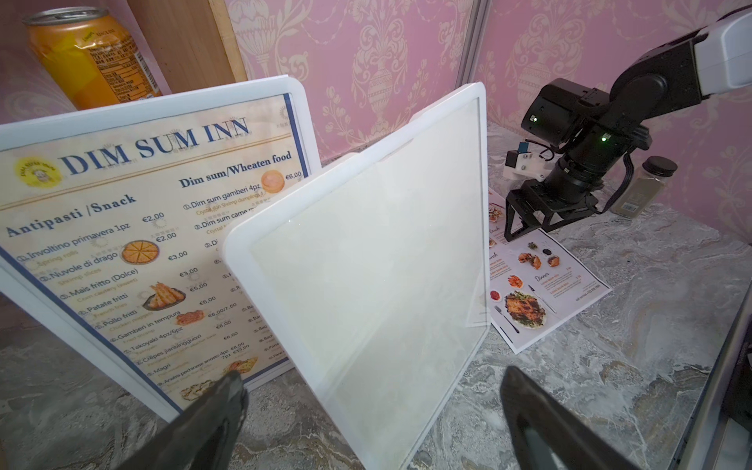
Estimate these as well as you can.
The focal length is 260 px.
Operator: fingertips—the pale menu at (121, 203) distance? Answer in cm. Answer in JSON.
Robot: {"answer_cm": 21.0}
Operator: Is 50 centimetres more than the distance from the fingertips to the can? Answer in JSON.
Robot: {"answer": true}
